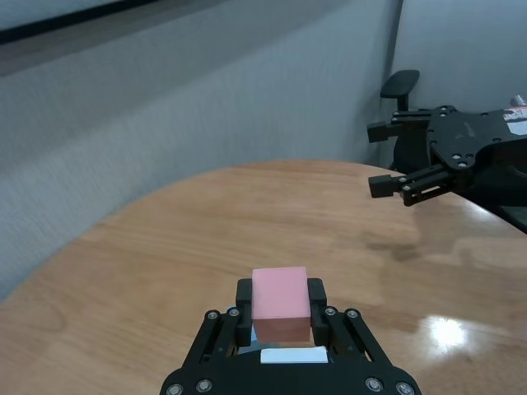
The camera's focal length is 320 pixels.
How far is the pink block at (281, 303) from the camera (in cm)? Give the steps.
Real size ≈ 3.9 cm
Opposite edges: (281, 268), (281, 341)
Size in pixels = 341 - 268 = 73 px
Distance = focal length · real size / size in pixels = 320 · 3.9 / 73 = 17.1 cm
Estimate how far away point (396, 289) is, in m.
0.296
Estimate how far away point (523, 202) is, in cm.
85.2
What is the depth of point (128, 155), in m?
0.475
